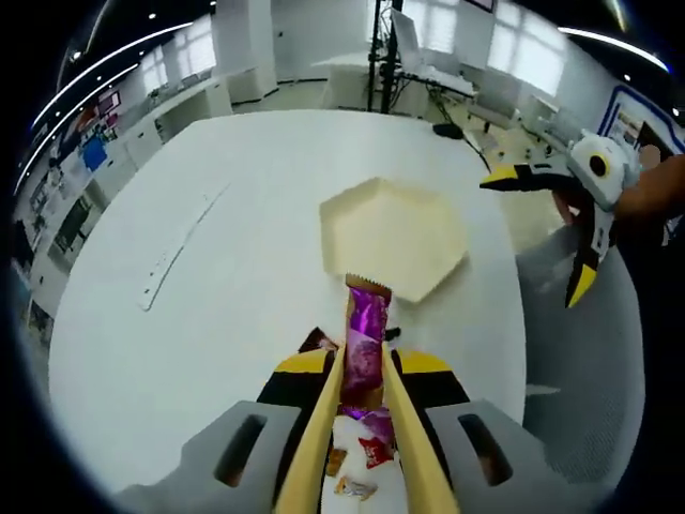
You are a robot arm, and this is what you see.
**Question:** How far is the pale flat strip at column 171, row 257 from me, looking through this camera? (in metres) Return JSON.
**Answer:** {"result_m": 0.299}

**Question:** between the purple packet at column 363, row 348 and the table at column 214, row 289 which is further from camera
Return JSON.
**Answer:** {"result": "table"}

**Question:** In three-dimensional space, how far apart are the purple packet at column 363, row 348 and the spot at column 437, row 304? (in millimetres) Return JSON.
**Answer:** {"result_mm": 180}

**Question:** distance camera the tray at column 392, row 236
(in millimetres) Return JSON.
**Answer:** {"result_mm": 331}

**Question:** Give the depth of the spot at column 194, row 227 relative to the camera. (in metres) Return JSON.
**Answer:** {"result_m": 0.341}

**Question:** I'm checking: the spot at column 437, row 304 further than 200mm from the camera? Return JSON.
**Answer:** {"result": true}

